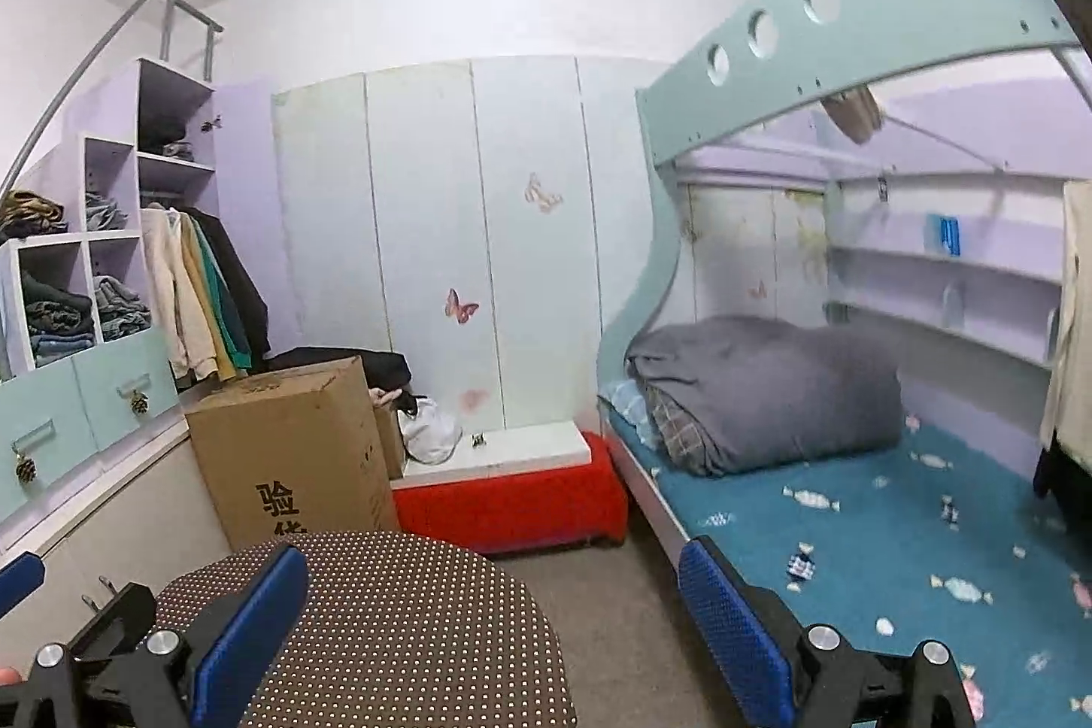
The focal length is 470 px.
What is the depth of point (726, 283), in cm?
165.3
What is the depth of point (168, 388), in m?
1.10
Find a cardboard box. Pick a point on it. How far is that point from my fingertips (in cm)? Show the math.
Where the fingertips would meet: pixel (497, 541), depth ≈ 12.9 cm
Cardboard box: pixel (384, 415), depth ≈ 148.9 cm
Forward = object depth - fingertip depth = 148.9 - 12.9 = 136.0 cm
Right of the fingertips ≈ -35.7 cm
Down from the fingertips ≈ -3.0 cm
Distance = √(forward² + right² + down²) = √(136.0² + (-35.7)² + (-3.0)²) = 140.6 cm
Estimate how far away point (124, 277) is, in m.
1.00
